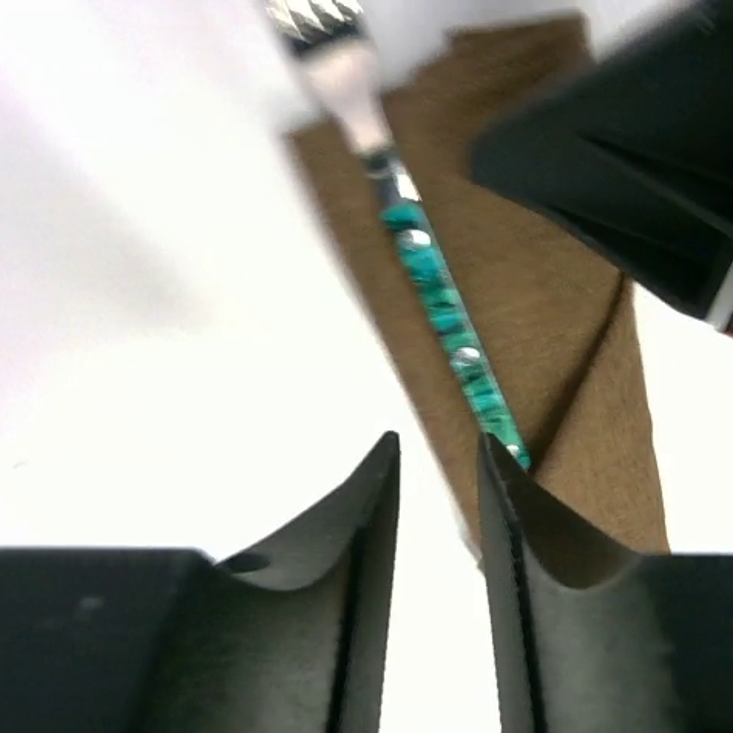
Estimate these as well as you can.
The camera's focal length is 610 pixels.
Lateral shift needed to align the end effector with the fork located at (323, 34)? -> 1.4 inches left.
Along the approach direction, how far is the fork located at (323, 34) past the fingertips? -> 4.7 inches.
